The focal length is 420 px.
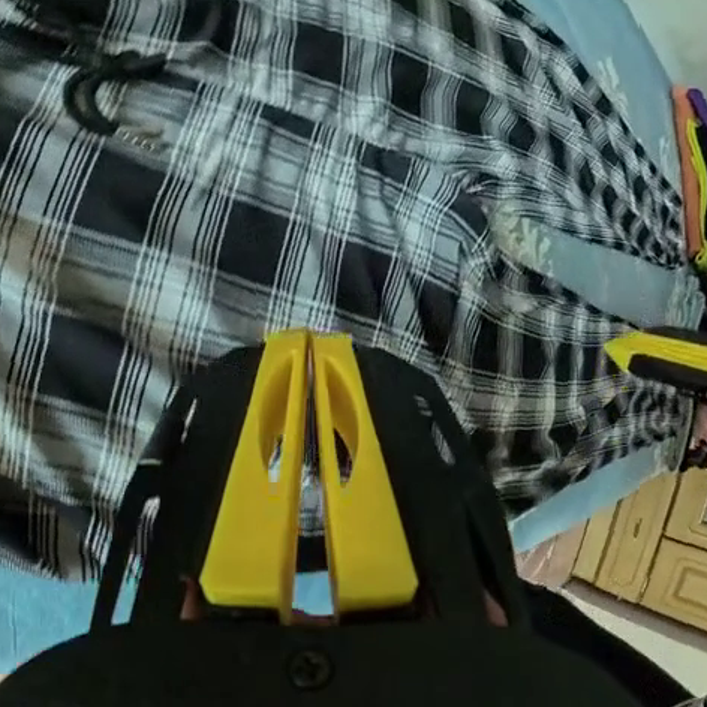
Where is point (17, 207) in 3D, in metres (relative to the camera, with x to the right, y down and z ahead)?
(-0.154, -0.068, 0.147)

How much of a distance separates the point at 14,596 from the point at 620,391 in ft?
2.327

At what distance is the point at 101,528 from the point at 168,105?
0.739 feet

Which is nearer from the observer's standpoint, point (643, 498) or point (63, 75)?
point (63, 75)

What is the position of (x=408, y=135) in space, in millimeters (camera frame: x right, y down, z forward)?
(43, -159, 284)

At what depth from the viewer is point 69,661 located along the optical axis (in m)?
0.041

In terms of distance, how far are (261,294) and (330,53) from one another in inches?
6.82

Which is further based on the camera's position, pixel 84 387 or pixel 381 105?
pixel 381 105

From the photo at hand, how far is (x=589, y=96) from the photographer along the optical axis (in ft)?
1.539

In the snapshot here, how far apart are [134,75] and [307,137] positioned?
0.358 feet

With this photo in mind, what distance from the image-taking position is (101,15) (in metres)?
0.151

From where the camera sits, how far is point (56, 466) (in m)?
0.164

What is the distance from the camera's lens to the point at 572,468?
0.457 m

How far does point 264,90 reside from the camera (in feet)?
0.710

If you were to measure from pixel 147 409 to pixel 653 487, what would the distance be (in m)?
2.361

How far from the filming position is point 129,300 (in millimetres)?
188

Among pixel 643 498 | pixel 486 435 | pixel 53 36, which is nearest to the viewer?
pixel 53 36

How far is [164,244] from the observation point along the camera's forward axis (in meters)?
0.193

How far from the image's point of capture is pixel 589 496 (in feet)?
1.752

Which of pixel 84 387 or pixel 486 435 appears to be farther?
pixel 486 435

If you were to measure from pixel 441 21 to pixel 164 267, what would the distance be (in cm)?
32.6

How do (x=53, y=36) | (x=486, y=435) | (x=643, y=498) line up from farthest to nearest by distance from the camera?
(x=643, y=498), (x=486, y=435), (x=53, y=36)

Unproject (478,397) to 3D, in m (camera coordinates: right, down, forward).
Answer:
(0.108, 0.038, 0.352)
